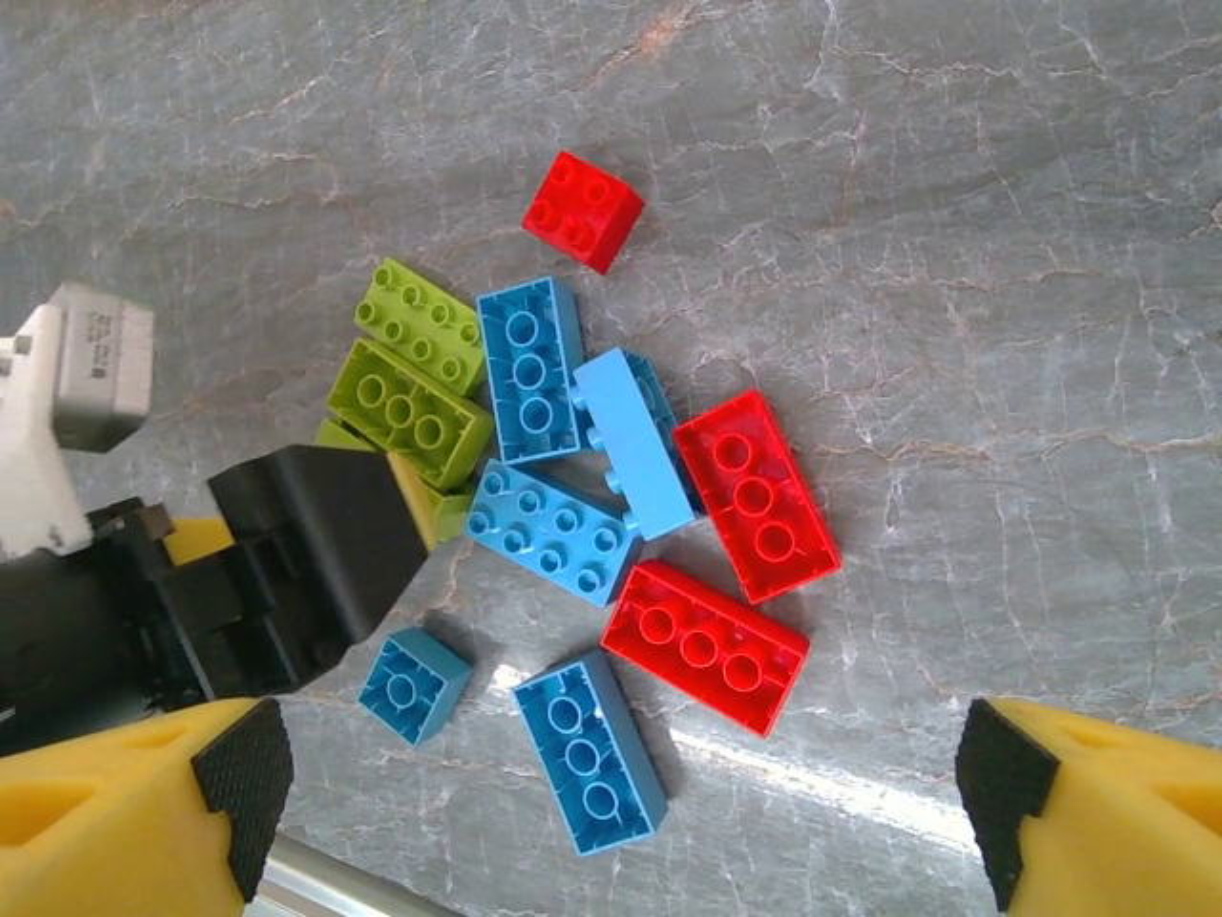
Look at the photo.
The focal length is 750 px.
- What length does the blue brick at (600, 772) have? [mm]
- I'd say 63 millimeters.
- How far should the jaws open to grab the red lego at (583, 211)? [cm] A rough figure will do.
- The red lego at (583, 211): about 4 centimeters.
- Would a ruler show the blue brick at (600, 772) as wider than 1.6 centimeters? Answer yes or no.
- Yes
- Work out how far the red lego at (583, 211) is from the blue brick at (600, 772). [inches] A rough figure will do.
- Around 8 inches, point to point.
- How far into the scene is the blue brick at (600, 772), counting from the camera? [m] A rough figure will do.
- That's 0.27 meters.
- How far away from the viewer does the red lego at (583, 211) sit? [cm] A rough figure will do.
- Looks like 27 centimeters.
